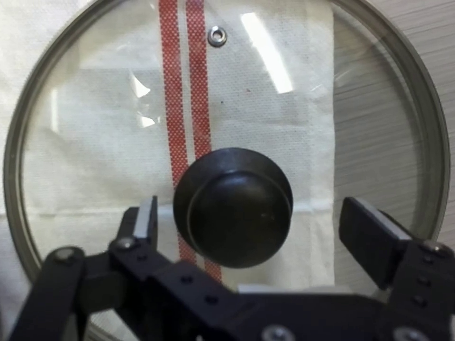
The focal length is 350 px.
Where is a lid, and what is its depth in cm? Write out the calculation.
Position in the image: (172, 79)
Edge pixels: (9, 133), (448, 149)
Span in the image = sqrt((448 - 9)**2 + (149 - 133)**2) = 439 px
Actual span ~ 24.2 cm
Distance from the camera = focal length * actual span / span in the image = 350 * 24.2 / 439 = 19.3 cm
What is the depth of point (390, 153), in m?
0.199
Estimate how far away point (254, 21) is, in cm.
18.6
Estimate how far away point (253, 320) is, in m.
0.075
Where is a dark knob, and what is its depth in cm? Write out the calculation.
Position in the image: (233, 201)
Edge pixels: (173, 198), (290, 216)
Span in the image = sqrt((290 - 173)**2 + (216 - 198)**2) = 118 px
Actual span ~ 5.3 cm
Distance from the camera = focal length * actual span / span in the image = 350 * 5.3 / 118 = 15.7 cm
